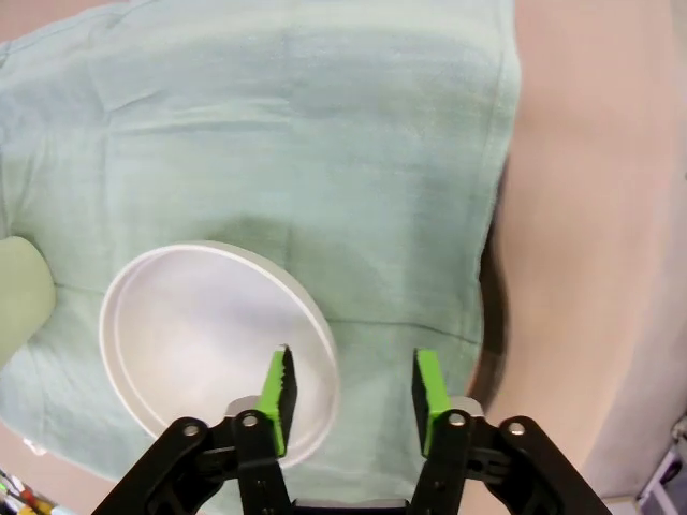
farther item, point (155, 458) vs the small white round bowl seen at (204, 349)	the small white round bowl seen at (204, 349)
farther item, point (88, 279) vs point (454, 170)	point (88, 279)
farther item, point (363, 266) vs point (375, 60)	point (363, 266)
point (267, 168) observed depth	181 mm
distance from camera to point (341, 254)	189 mm
